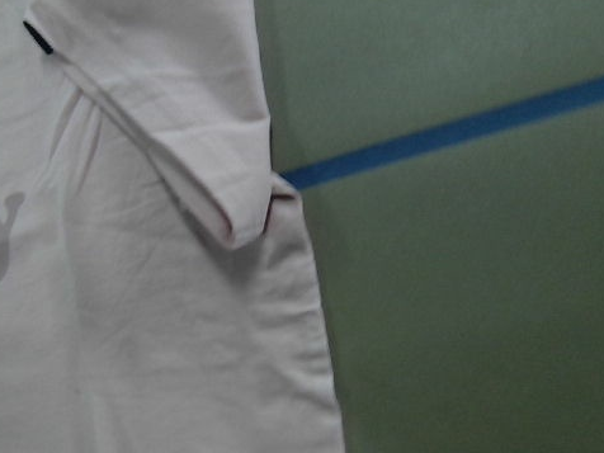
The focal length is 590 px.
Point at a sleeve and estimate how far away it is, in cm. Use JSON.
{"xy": [156, 41], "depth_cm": 27.1}
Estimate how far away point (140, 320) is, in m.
0.269
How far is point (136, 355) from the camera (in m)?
0.268
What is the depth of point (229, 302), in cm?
25.7
